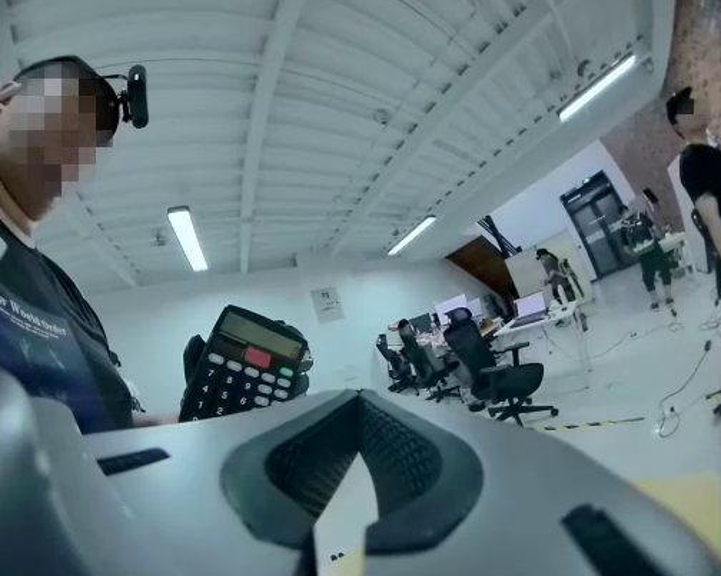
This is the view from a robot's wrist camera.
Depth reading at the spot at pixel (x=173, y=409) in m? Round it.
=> ~2.2m
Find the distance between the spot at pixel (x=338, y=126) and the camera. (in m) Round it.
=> ~1.7m
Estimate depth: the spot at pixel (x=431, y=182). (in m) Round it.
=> ~2.9m
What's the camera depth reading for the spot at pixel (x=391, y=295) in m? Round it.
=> ~4.4m
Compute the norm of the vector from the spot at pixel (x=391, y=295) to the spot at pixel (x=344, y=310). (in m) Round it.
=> ~1.2m
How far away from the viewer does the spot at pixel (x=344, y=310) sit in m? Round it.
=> ~3.8m
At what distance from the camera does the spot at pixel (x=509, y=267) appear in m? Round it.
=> ~5.1m
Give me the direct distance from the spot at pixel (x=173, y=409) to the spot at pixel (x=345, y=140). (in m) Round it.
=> ~3.9m
